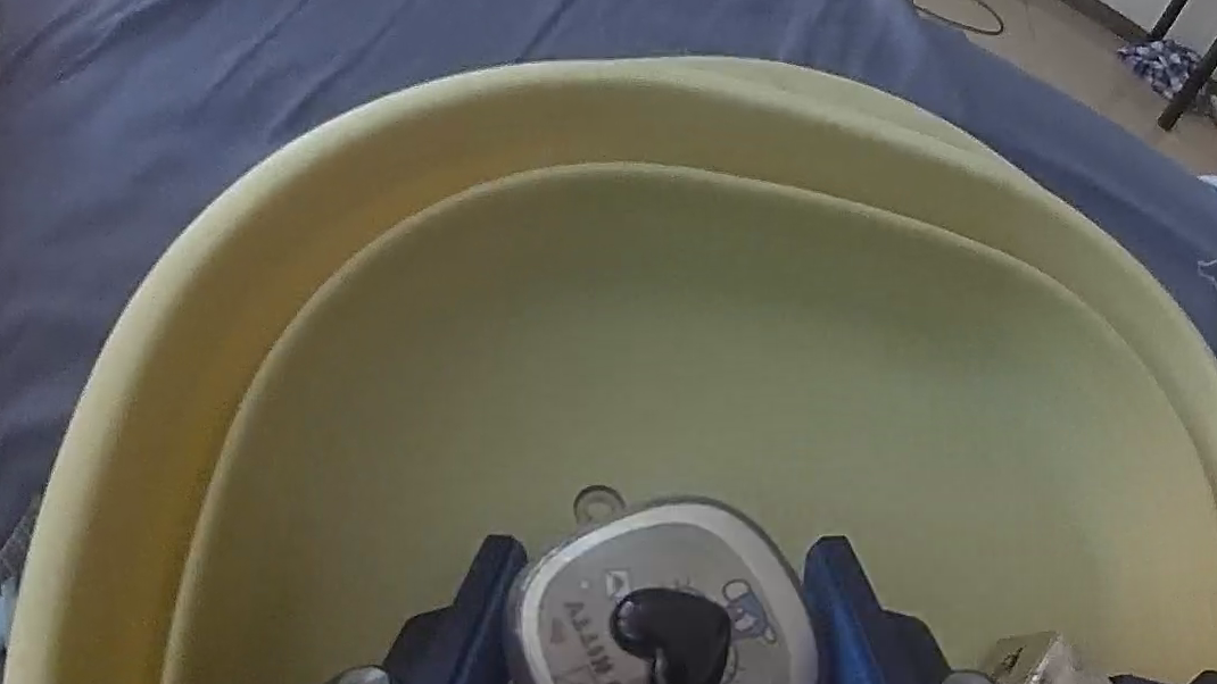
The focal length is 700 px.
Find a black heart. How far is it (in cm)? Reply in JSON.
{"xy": [669, 640], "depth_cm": 7.7}
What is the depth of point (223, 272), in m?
0.090
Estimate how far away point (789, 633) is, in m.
0.083
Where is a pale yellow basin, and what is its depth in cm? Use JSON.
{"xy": [135, 425], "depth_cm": 7.6}
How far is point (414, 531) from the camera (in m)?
0.105
